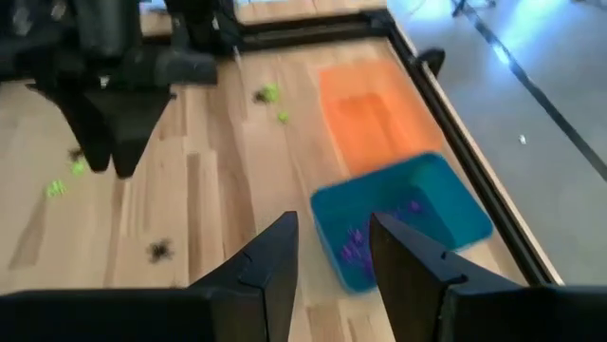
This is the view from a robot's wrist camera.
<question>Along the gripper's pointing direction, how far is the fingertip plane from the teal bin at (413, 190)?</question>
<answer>30.4 centimeters forward.</answer>
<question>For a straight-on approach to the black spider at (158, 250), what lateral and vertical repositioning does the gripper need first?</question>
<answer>Slide 20.2 centimeters left and 17.5 centimeters down.</answer>
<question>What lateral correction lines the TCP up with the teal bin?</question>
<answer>Approximately 13.7 centimeters right.</answer>
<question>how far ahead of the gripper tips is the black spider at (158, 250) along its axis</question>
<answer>23.1 centimeters from the fingertips.</answer>
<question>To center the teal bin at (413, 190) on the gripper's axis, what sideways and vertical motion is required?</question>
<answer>Shift 13.7 centimeters right and 12.4 centimeters down.</answer>
